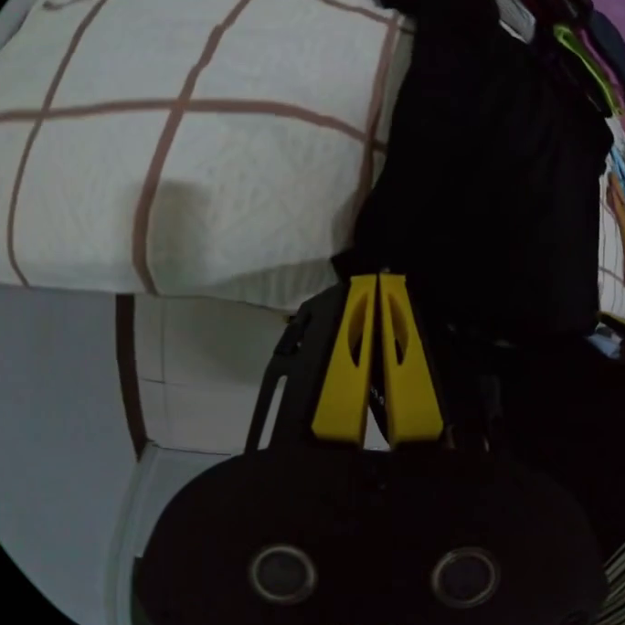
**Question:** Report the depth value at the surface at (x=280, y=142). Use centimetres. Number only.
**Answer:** 18.6

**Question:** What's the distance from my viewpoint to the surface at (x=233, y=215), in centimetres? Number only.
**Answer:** 19.6

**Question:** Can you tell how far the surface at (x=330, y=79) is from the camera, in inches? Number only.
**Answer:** 7.2

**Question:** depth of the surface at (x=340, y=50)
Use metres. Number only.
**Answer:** 0.176

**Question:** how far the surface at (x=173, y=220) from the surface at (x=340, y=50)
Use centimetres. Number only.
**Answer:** 23.7

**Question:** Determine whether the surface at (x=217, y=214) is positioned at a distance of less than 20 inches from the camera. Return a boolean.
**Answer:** true

